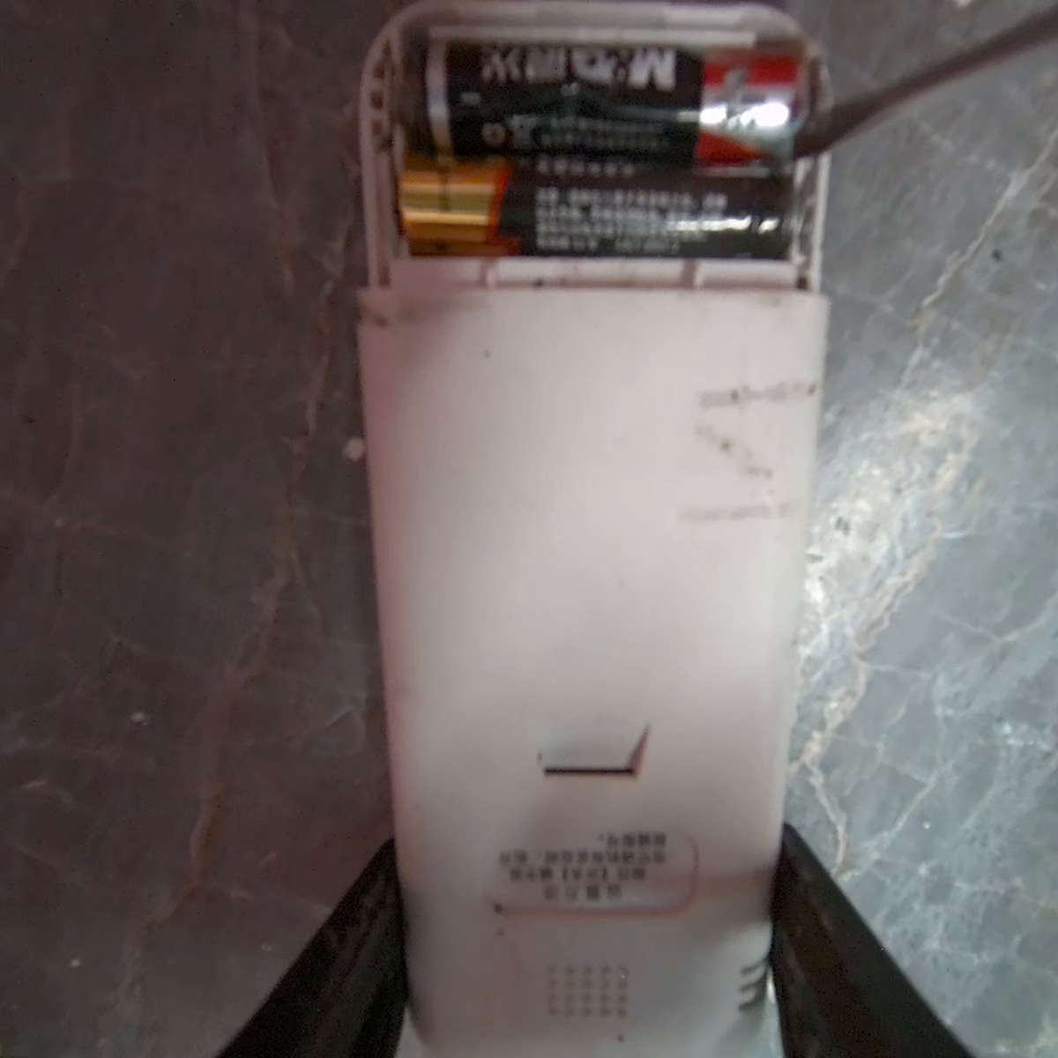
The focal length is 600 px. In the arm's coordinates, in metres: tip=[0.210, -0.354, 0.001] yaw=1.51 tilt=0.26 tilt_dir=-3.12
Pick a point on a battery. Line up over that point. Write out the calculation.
Battery: pixel (501, 207)
Spot straight below the gripper: (580, 869)
Offset right in the image: about -0.007 m
Offset up in the image: about 0.088 m
Image right, in the arm's axes = (cos(yaw), sin(yaw)) = (cos(1.51), sin(1.51)) = (0.061, 0.998)
Image up, in the arm's axes = (-sin(yaw), cos(yaw)) = (-0.998, 0.061)
Move = offset right * image right + offset up * image up = -0.007 * (0.061, 0.998) + 0.088 * (-0.998, 0.061) = (-0.088, -0.002) m
Target = tip + move = (0.210, -0.354) + (-0.088, -0.002) = (0.122, -0.356) m
Distance to move = sqrt((-0.088)^2 + (-0.002)^2) = 0.088 m
Already lined up (within 0.02 m)? 0.088 >= 0.02, so no
